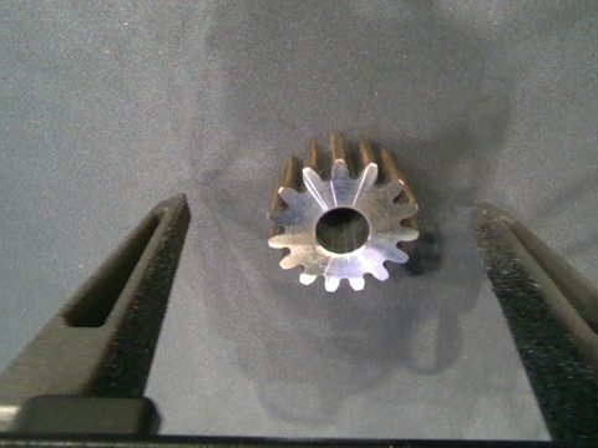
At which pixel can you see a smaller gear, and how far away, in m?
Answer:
[343, 229], 0.124 m
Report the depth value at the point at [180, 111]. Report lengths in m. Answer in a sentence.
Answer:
That's 0.127 m.
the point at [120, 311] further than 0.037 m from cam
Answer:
yep
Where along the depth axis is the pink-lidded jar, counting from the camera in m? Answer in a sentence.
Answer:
I don't see a pink-lidded jar.
